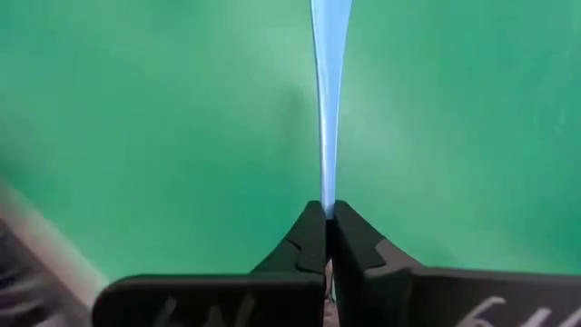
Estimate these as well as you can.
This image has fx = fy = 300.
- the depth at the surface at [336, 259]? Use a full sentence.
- The surface at [336, 259] has a depth from the camera of 3.3 in.
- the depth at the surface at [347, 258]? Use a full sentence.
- The surface at [347, 258] has a depth from the camera of 2.8 in.
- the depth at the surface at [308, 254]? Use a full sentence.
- The surface at [308, 254] has a depth from the camera of 2.6 in.
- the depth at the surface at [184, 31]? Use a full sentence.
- The surface at [184, 31] has a depth from the camera of 8.3 in.
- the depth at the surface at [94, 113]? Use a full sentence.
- The surface at [94, 113] has a depth from the camera of 8.1 in.
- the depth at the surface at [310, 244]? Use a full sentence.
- The surface at [310, 244] has a depth from the camera of 2.8 in.
